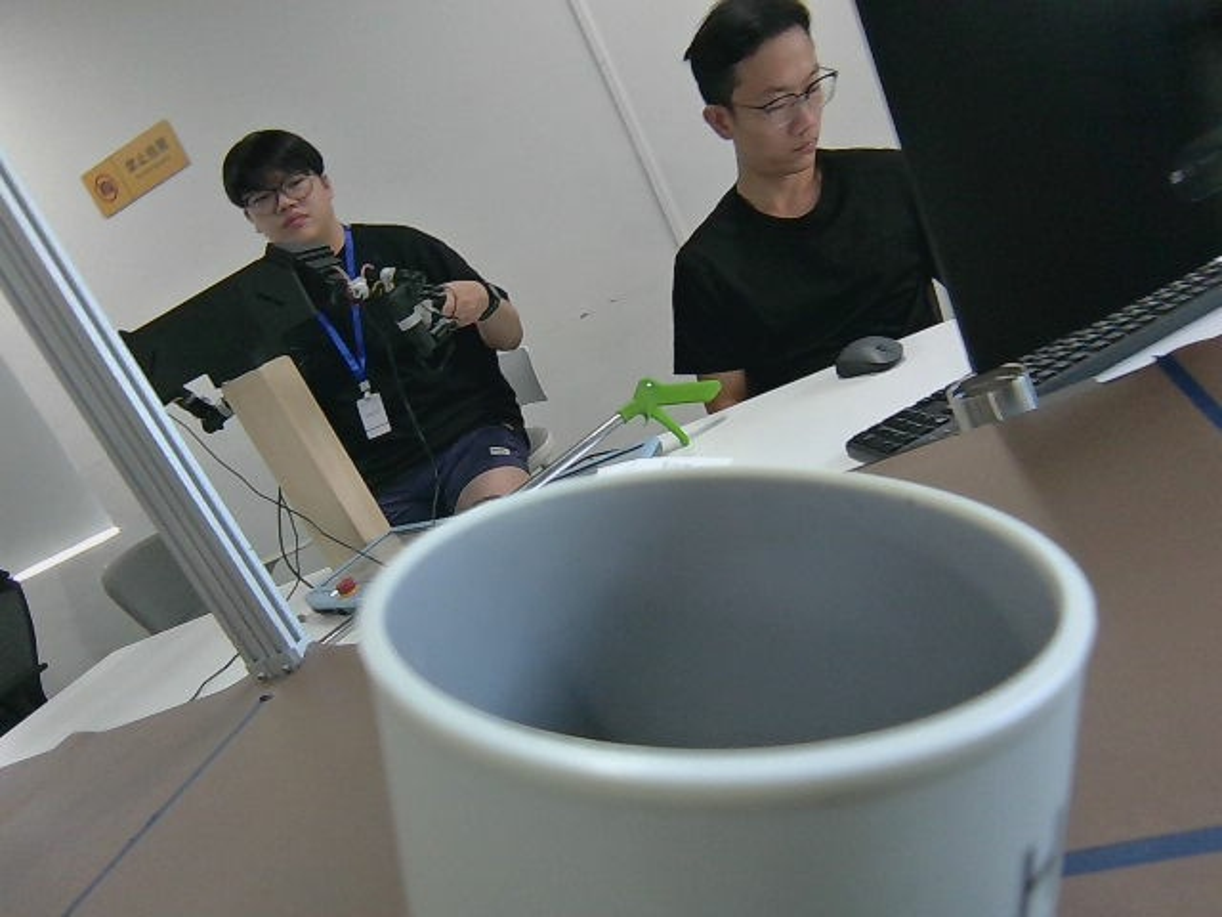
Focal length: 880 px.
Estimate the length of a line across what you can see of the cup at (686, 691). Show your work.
Physical size ≈ 7.9 cm
Edge pixels: (373, 691), (1079, 691)
Apparent size = 1079 − 373 = 706 px
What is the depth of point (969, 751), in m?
0.085
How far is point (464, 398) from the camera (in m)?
1.898
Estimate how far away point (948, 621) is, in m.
0.131
